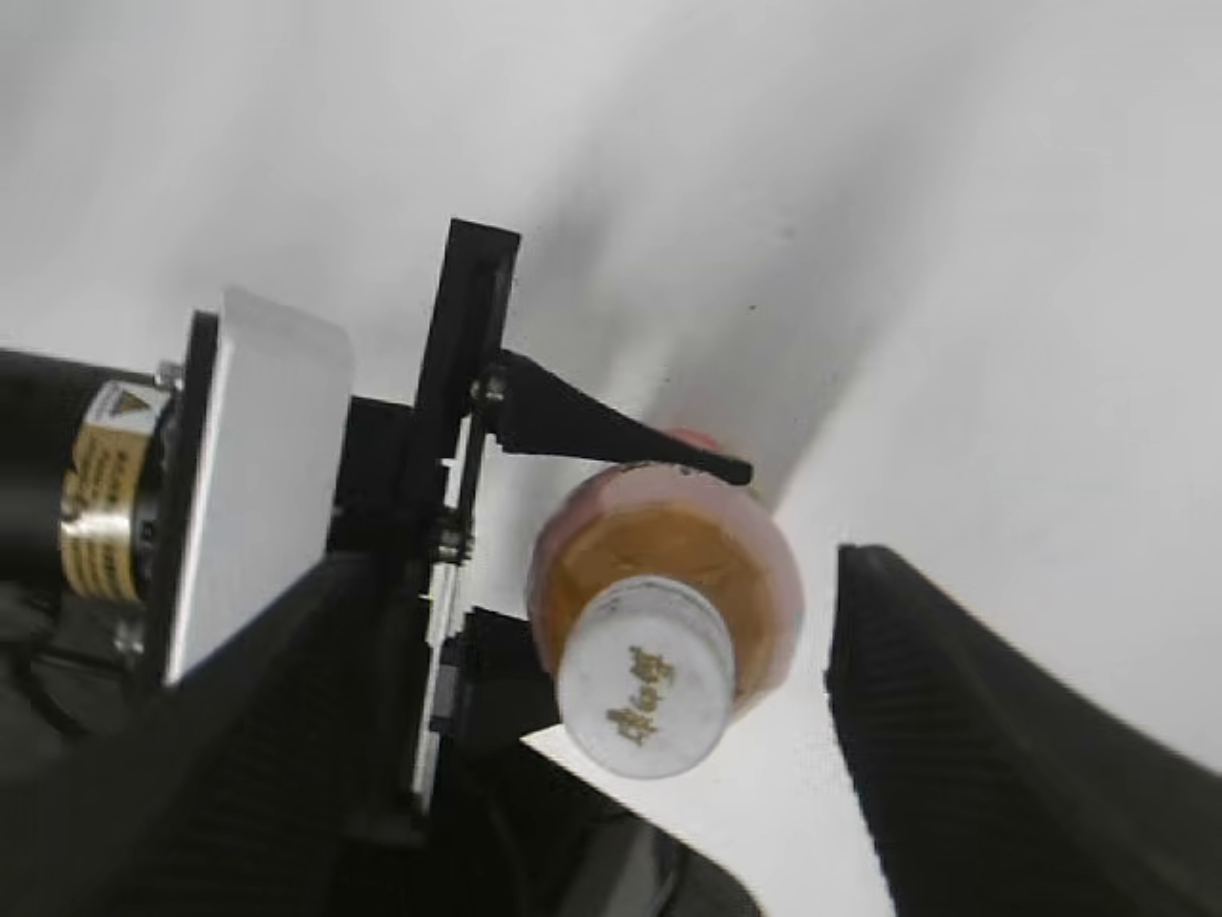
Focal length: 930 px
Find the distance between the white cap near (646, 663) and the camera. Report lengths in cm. 16
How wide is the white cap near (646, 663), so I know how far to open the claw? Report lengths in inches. 1
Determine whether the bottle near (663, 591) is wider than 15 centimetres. no
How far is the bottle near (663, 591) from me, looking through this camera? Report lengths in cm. 17
